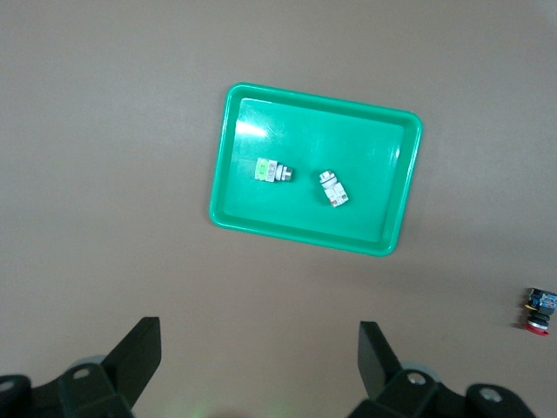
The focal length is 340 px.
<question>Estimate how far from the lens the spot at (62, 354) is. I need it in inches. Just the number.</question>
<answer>26.9</answer>
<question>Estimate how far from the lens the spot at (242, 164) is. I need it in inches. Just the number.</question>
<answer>24.1</answer>
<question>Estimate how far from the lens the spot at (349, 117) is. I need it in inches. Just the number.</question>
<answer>23.3</answer>
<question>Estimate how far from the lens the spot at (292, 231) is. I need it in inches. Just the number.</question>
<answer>24.2</answer>
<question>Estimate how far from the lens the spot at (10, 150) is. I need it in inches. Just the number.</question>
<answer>24.6</answer>
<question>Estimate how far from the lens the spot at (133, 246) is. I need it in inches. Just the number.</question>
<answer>25.3</answer>
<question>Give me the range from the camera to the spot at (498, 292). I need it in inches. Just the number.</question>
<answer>24.6</answer>
